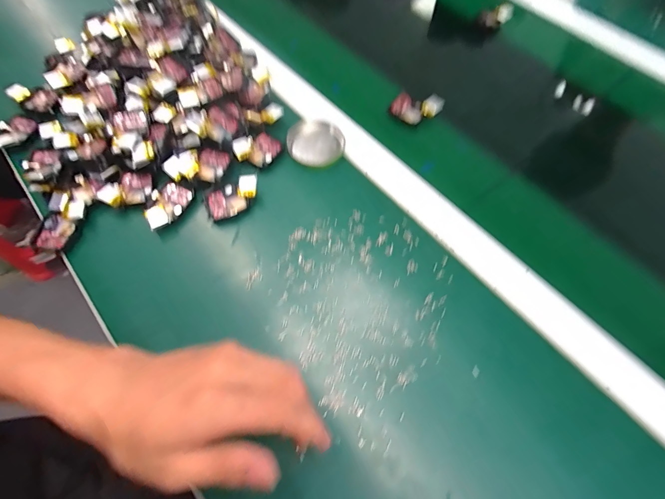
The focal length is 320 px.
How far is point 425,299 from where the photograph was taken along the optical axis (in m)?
0.304

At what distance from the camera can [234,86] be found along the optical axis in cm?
37.8

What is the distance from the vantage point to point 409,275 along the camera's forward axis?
0.316 metres

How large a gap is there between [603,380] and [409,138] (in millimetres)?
323

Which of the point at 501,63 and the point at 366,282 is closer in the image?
the point at 366,282

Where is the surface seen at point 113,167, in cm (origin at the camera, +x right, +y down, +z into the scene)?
(-23.1, -8.7, 34.1)

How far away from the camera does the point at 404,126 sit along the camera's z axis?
41.7 cm

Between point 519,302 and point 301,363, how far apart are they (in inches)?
8.41

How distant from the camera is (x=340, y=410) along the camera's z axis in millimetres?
263

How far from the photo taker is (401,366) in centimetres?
27.8

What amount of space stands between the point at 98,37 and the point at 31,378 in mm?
452

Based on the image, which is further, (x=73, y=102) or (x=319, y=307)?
(x=73, y=102)

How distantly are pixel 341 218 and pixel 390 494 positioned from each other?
0.782ft

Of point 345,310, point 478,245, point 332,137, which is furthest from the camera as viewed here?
point 332,137

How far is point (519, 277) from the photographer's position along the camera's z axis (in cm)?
31.6

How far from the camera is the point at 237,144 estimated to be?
0.356 meters

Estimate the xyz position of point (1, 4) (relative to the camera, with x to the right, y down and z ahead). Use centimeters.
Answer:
(-58.0, -42.9, 56.6)

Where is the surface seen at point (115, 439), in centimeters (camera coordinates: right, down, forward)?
(-12.1, 10.6, 18.0)

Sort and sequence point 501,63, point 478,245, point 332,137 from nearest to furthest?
1. point 478,245
2. point 332,137
3. point 501,63

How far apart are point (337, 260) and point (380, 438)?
15.6 cm

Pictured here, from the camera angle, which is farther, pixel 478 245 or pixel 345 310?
pixel 478 245

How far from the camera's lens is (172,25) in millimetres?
397

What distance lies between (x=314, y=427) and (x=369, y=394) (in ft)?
0.297
